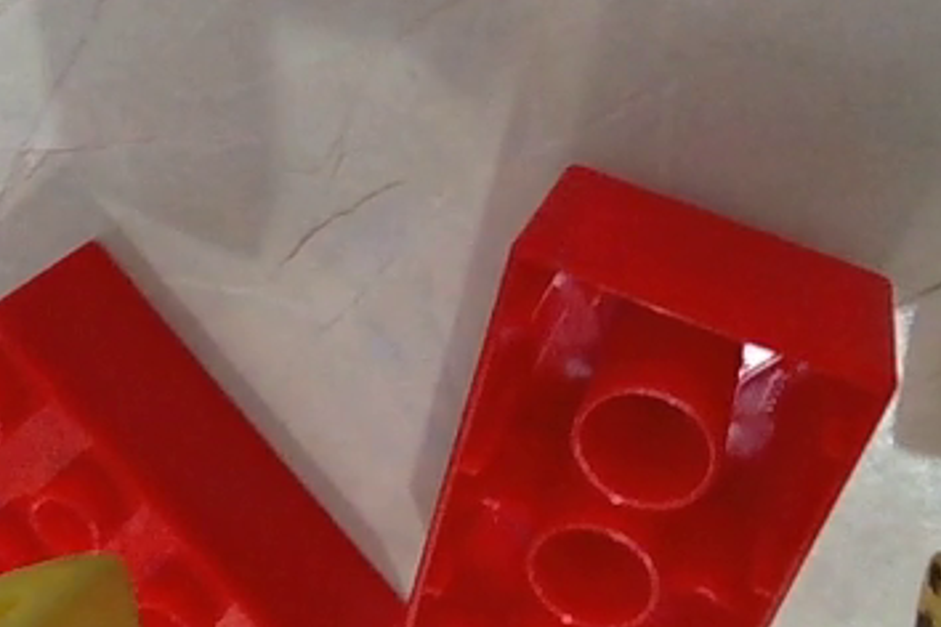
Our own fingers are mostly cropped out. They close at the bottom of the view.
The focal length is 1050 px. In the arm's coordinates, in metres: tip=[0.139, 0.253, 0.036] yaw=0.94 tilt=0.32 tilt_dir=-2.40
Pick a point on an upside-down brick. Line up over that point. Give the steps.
Upside-down brick: pixel (655, 543)
Going straight down, the gripper lands at: (544, 563)
Gap right in the image ≈ 0.010 m
Gap up in the image ≈ 0.005 m
Image right, in the arm's axes = (cos(yaw), sin(yaw)) = (cos(0.94), sin(0.94)) = (0.590, 0.808)
Image up, in the arm's axes = (-sin(yaw), cos(yaw)) = (-0.808, 0.590)
Move = gap right * image right + gap up * image up = 0.010 * (0.590, 0.808) + 0.005 * (-0.808, 0.590) = (0.002, 0.011) m
Goal = tip + move = (0.139, 0.253) + (0.002, 0.011) = (0.141, 0.264) m
Length of the move = sqrt(0.002^2 + 0.011^2) = 0.011 m
Lined up before the move (within 0.02 m)? 0.011 < 0.02, so yes
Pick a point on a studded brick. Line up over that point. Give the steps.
Studded brick: pixel (110, 503)
Going straight down, the gripper lands at: (544, 563)
Gap right in the image ≈ -0.050 m
Gap up in the image ≈ -0.006 m (as if seen from straight overhead; perspective puts the point's pixel above the landing spot)
Image right, in the arm's axes = (cos(yaw), sin(yaw)) = (cos(0.94), sin(0.94)) = (0.590, 0.808)
Image up, in the arm's axes = (-sin(yaw), cos(yaw)) = (-0.808, 0.590)
Move = gap right * image right + gap up * image up = -0.050 * (0.590, 0.808) + (-0.006) * (-0.808, 0.590) = (-0.025, -0.044) m
Goal = tip + move = (0.139, 0.253) + (-0.025, -0.044) = (0.114, 0.209) m
Length of the move = sqrt((-0.025)^2 + (-0.044)^2) = 0.051 m
Lined up before the move (within 0.02 m)? 0.051 >= 0.02, so no
